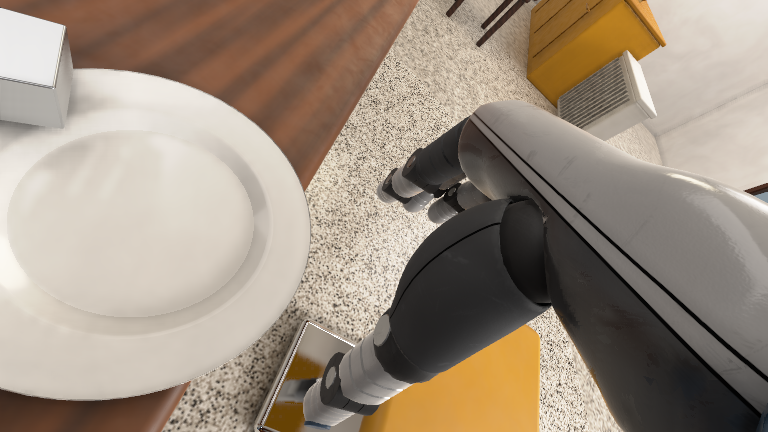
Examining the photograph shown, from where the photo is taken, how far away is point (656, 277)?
68mm

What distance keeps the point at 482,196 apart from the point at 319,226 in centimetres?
112.7

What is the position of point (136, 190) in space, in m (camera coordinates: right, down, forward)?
(-0.213, -0.022, 0.298)

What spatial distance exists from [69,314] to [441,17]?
9.749 feet

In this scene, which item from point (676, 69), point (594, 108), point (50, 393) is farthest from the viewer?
point (676, 69)

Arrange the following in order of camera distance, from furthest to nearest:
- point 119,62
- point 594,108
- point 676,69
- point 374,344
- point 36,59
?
point 676,69, point 594,108, point 119,62, point 36,59, point 374,344

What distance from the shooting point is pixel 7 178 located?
0.250m

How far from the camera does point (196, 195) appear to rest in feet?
1.064

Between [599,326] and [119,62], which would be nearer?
[599,326]

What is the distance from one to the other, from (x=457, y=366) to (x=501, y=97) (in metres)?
2.533

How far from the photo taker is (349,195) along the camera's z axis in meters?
1.470

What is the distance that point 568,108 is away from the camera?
2.973m

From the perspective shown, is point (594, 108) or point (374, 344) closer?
point (374, 344)

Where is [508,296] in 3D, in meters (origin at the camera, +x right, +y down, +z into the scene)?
(0.036, 0.023, 0.099)

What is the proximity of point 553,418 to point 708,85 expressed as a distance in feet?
16.923

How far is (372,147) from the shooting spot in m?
1.665

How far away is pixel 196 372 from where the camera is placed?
0.857 ft

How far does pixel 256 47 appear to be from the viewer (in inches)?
17.42

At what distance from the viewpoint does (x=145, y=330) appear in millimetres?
258

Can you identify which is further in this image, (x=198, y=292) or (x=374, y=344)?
(x=198, y=292)

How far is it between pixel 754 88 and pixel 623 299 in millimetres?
6508

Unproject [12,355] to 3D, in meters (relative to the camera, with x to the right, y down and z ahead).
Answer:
(-0.229, 0.086, 0.213)

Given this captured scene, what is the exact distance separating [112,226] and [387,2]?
0.623m
